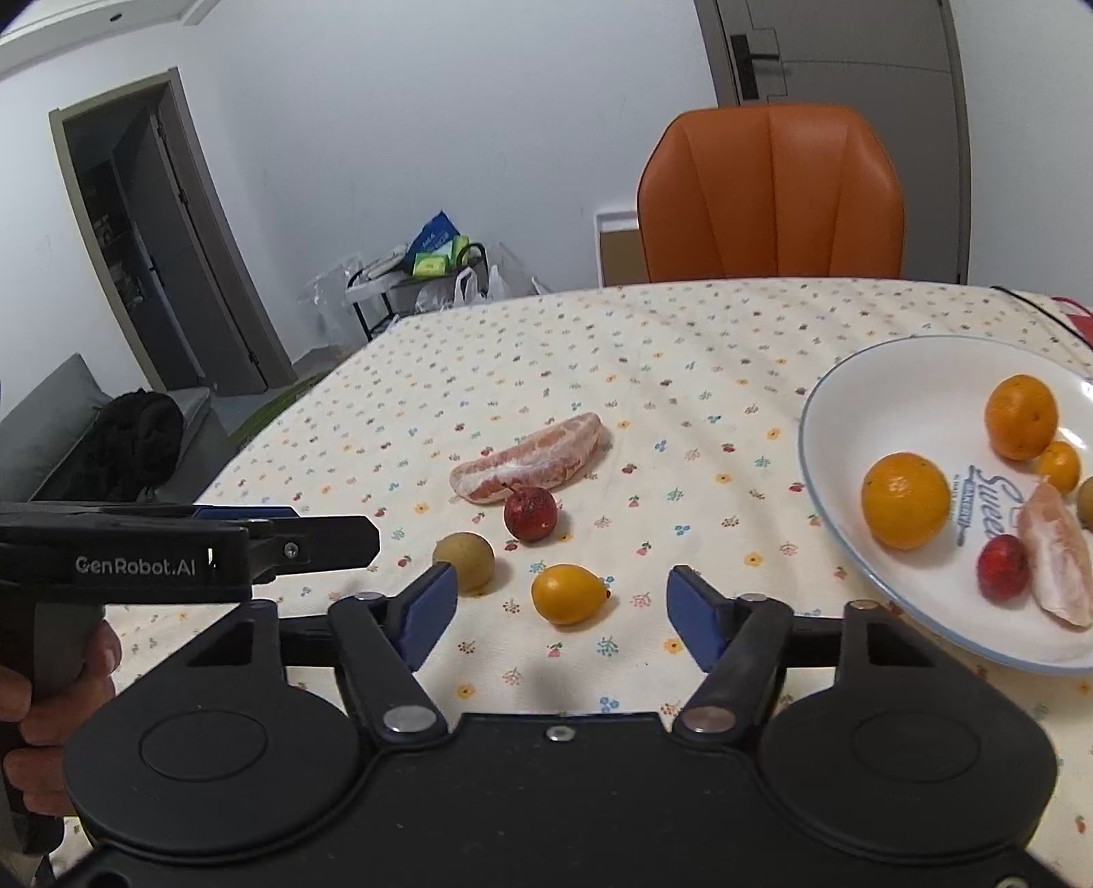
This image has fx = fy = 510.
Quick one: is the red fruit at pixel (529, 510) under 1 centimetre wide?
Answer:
no
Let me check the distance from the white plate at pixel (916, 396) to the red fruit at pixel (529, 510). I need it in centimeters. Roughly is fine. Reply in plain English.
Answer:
They're about 21 centimetres apart.
